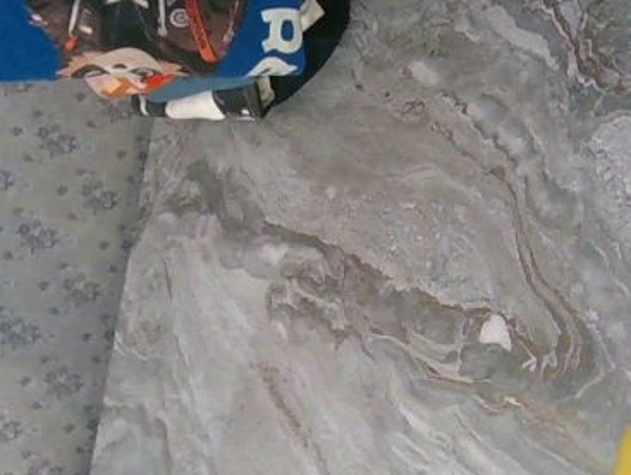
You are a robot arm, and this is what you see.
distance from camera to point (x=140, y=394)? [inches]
28.1 inches
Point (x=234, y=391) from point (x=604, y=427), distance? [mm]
324 millimetres
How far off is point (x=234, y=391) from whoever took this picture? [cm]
57.2 centimetres
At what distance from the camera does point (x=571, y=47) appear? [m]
0.365 metres
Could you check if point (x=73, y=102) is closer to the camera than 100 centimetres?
yes
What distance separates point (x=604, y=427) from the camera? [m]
0.324 metres
